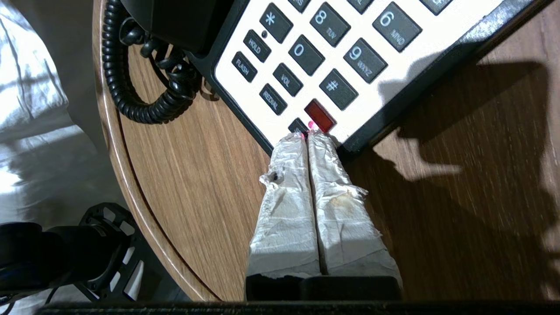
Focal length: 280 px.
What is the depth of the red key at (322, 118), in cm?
12.4
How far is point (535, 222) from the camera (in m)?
0.124
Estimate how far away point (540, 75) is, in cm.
11.3
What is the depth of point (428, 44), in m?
0.094
